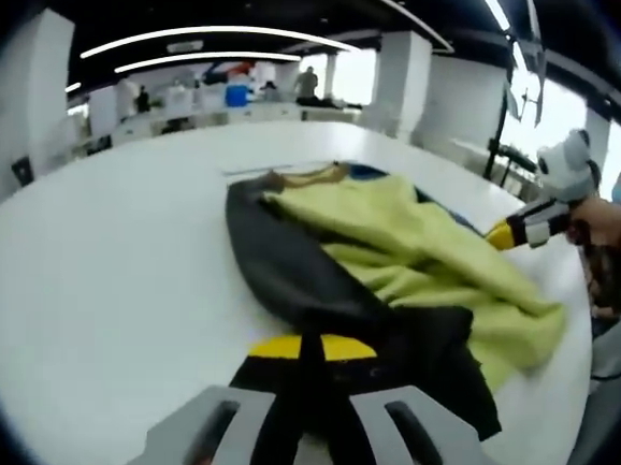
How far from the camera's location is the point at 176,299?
0.472 feet

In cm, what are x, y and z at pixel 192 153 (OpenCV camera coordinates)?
(-27.7, -18.9, 46.7)

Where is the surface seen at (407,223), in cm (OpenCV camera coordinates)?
(9.3, -0.9, 20.5)

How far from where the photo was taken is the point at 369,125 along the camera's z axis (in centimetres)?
241.5

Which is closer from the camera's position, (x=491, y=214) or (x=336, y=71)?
(x=491, y=214)

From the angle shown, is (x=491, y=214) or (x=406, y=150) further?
(x=406, y=150)

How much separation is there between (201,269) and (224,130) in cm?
71.1

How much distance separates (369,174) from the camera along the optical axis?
1.222 feet

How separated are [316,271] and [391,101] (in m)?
4.479

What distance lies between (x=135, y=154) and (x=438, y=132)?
4.950m

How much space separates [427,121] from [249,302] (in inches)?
201.04

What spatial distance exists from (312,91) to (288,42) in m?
2.163

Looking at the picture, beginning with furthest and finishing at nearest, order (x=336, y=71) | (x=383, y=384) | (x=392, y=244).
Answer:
1. (x=336, y=71)
2. (x=392, y=244)
3. (x=383, y=384)

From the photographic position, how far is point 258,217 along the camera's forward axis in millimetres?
197

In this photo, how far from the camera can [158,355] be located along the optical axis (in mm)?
104

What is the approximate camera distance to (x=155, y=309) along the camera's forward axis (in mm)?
132

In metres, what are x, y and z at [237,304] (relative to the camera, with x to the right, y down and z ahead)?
(-0.051, 0.050, 0.149)

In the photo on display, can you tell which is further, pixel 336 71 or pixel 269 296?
pixel 336 71

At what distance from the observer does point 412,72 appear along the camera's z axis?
3.086m

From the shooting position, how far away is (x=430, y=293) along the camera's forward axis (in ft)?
0.519

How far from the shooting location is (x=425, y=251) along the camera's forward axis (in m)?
0.174

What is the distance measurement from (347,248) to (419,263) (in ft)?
0.209

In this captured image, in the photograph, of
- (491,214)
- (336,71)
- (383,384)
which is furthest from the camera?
(336,71)
